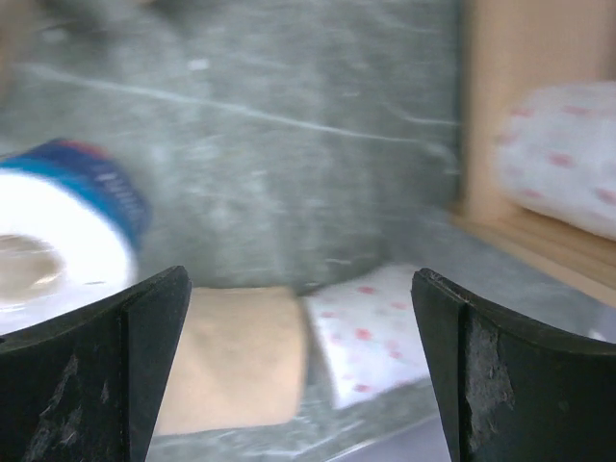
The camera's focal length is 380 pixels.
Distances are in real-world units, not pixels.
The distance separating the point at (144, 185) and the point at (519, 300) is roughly 473 mm.
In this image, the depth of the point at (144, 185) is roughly 309 mm.
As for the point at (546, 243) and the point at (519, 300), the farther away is the point at (519, 300).
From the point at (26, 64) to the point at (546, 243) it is 402 mm.
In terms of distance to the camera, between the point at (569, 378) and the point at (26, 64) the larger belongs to the point at (26, 64).
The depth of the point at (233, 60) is 298 mm.
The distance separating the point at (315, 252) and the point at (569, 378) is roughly 320 mm.
